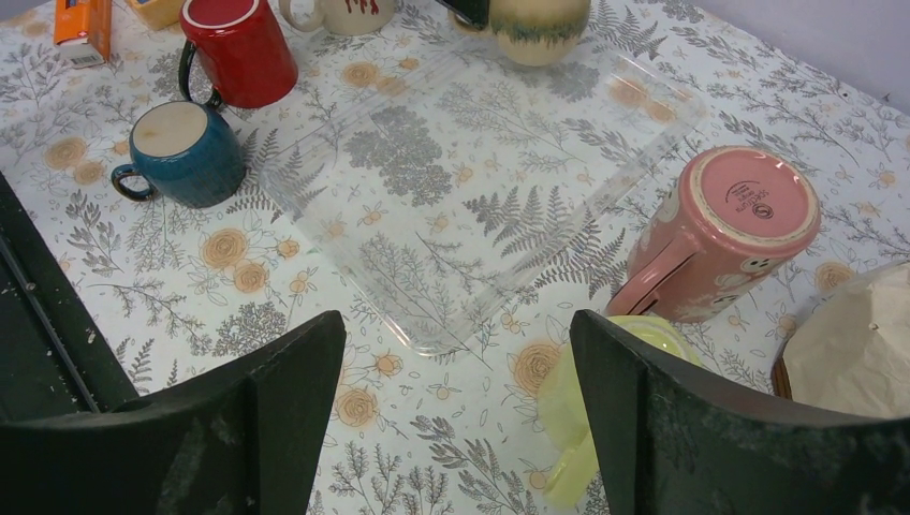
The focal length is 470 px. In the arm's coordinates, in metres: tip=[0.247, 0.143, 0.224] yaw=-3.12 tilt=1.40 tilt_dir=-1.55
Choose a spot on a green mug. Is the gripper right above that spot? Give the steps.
Green mug: pixel (560, 412)
Going straight down, the gripper lands at: (460, 436)
Offset right in the image ≈ 0.062 m
Offset up in the image ≈ 0.004 m
Image right, in the arm's axes = (cos(yaw), sin(yaw)) = (cos(-3.12), sin(-3.12)) = (-1.000, -0.022)
Image up, in the arm's axes = (-sin(yaw), cos(yaw)) = (0.022, -1.000)
Move = offset right × image right + offset up × image up = 0.062 × (-1.000, -0.022) + 0.004 × (0.022, -1.000) = (-0.062, -0.005) m
Target = tip + move = (0.247, 0.143) + (-0.062, -0.005) = (0.185, 0.138) m
Distance to move = √((-0.062)² + (-0.005)²) = 0.062 m
Lined up (within 0.02 m)? 0.062 ≥ 0.02, so no
